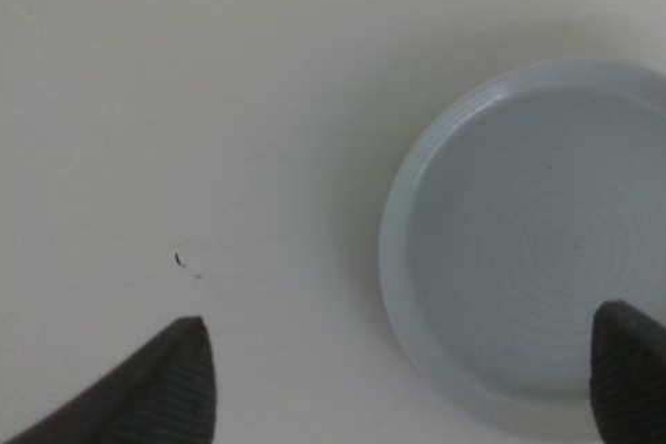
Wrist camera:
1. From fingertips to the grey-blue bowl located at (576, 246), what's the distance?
184 mm
